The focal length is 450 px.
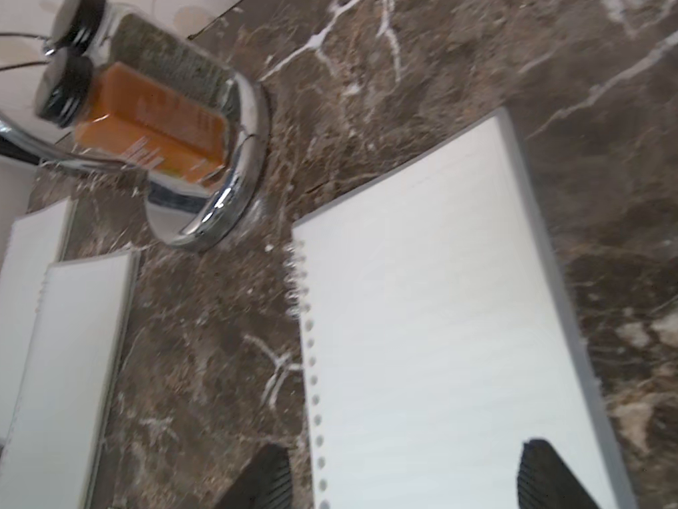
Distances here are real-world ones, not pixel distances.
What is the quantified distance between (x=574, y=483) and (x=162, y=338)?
0.364 meters

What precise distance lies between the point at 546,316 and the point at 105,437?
1.263 feet

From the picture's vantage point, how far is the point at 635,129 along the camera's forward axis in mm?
169

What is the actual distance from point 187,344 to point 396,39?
259mm

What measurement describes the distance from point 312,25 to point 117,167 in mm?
307

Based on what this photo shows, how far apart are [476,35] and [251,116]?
18.2 centimetres

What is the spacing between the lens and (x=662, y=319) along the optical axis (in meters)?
0.153

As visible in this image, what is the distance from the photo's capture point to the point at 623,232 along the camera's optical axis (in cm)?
16.7

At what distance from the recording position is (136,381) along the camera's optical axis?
1.339 feet

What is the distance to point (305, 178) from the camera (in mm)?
311

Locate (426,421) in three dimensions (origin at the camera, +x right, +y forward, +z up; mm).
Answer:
(42, 211, -71)

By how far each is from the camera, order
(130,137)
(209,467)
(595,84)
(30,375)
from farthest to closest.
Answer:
(30,375)
(209,467)
(130,137)
(595,84)

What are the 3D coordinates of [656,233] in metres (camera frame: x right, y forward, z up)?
(0.124, 0.159, 0.008)

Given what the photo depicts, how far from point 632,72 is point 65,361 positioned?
0.530 meters

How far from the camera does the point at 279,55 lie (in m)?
0.364

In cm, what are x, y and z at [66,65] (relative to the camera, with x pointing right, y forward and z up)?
(-15.0, 26.8, 10.0)

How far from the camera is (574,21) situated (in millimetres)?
195

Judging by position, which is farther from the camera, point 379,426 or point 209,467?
point 209,467

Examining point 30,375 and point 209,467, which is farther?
point 30,375

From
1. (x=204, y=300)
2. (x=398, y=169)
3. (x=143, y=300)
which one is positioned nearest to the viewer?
(x=398, y=169)

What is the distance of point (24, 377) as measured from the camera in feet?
1.794

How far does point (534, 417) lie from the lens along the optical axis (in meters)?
0.178

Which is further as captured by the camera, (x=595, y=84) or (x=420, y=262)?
(x=420, y=262)
